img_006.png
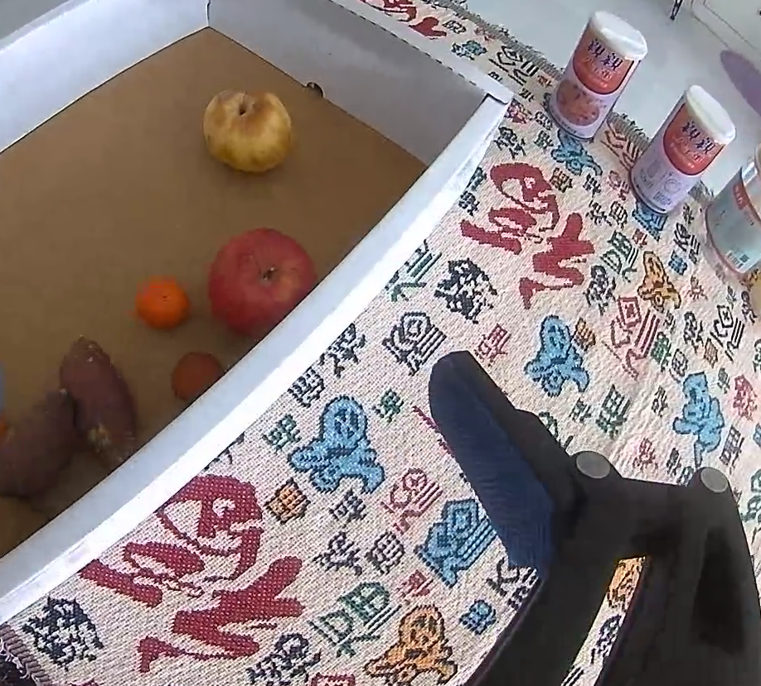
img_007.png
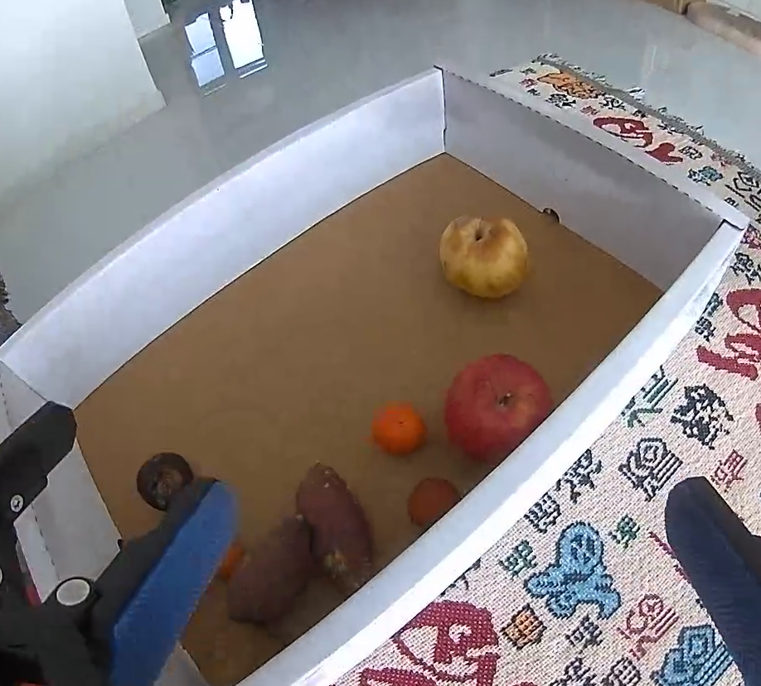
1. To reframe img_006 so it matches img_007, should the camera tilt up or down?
up
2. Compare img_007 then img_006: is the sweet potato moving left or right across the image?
left
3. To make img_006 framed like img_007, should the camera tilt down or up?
up
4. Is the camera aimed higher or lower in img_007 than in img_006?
higher
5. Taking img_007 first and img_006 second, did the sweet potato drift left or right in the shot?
left
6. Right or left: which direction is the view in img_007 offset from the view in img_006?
left
